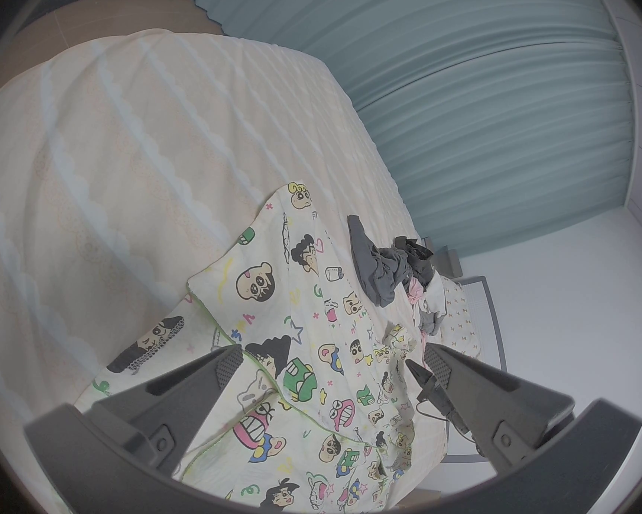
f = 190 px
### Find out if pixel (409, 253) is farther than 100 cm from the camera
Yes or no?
no

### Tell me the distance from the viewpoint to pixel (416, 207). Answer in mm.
Approximately 1455 mm.

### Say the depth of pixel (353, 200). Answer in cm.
About 46.0 cm.

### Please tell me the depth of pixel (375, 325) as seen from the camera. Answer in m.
Close to 0.394 m.

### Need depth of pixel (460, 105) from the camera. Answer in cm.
Estimated at 80.0 cm.

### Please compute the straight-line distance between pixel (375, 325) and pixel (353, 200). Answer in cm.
It comes to 29.7 cm.

